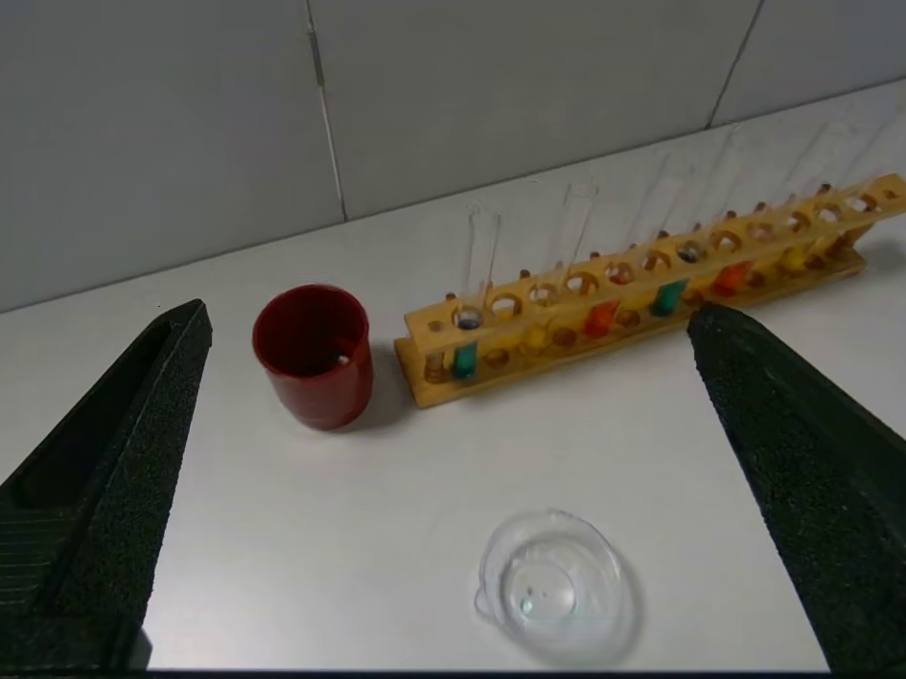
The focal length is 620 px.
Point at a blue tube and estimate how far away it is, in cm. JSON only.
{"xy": [466, 360], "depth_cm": 48.0}
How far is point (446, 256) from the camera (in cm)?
59.1
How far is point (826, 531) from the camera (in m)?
0.082
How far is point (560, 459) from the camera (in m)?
0.471
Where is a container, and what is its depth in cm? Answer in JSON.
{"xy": [555, 586], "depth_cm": 42.1}
